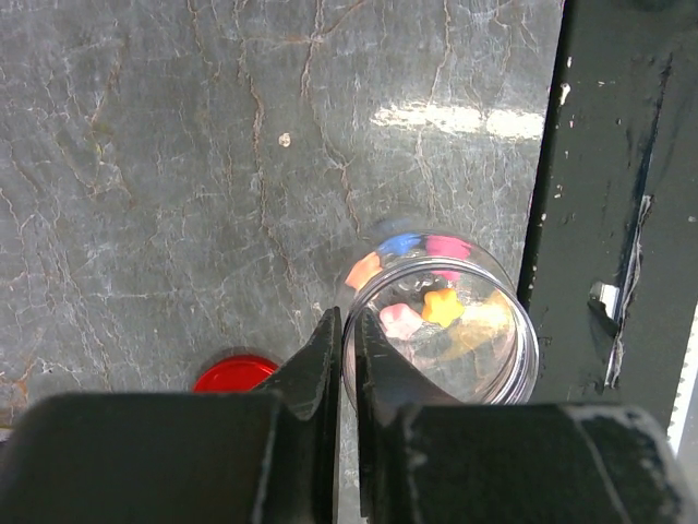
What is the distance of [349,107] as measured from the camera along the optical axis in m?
0.24

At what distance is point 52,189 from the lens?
0.23m

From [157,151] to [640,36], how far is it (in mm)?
282

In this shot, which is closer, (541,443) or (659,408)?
(541,443)

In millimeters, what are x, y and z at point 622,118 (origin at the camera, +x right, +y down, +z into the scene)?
(159, -86, 252)

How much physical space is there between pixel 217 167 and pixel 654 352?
30.0cm

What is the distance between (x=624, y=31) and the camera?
242 millimetres

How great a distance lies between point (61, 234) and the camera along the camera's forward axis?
239 millimetres

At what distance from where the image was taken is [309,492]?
0.05 meters

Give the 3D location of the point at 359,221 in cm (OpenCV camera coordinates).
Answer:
(0.2, -2.5, 25.2)

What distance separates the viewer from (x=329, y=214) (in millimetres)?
250

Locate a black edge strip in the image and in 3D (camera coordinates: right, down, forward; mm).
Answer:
[611,218], at (159, -28, 263)

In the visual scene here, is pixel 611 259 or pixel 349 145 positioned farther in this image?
pixel 611 259

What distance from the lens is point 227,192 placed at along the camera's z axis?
0.796ft

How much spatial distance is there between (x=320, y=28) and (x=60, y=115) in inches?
5.81

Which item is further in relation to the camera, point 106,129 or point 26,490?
point 106,129

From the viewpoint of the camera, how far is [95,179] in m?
0.23

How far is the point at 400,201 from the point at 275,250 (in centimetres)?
7.9
